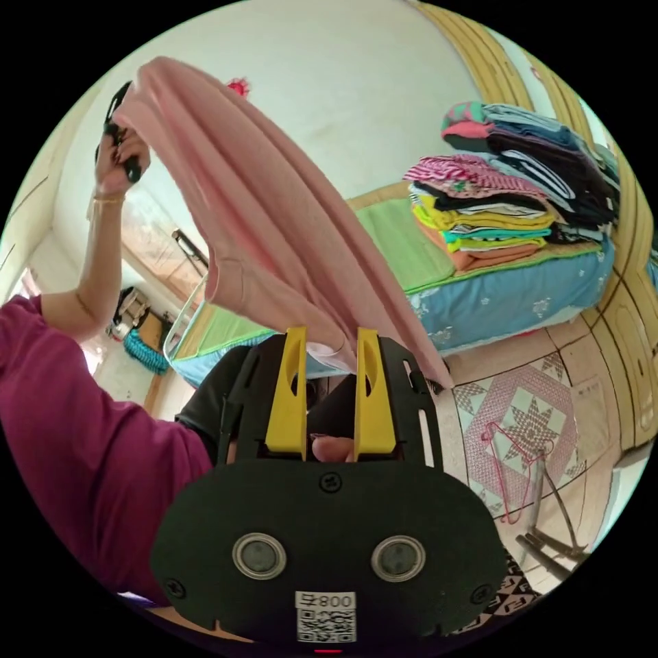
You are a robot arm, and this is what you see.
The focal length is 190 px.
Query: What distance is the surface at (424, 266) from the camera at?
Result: Estimated at 26.6 in.
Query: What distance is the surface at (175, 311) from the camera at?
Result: Estimated at 110.3 in.
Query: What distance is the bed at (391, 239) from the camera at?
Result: Estimated at 33.2 in.
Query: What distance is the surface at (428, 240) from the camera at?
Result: Estimated at 29.1 in.
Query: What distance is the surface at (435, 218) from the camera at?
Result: Estimated at 20.8 in.
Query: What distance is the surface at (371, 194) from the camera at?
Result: Estimated at 50.5 in.
